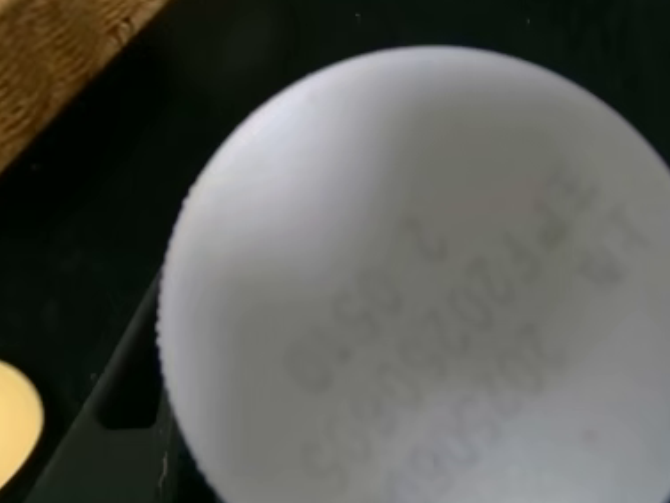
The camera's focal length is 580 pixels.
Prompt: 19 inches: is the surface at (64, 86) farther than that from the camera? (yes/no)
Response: No.

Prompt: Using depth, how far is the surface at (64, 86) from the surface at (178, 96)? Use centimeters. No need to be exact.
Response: 5 centimeters

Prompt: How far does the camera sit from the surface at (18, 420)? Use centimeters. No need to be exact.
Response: 19 centimeters from the camera.

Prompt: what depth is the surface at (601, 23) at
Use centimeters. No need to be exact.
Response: Roughly 32 centimeters.

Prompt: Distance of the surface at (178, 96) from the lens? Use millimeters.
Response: 249 millimeters, roughly.

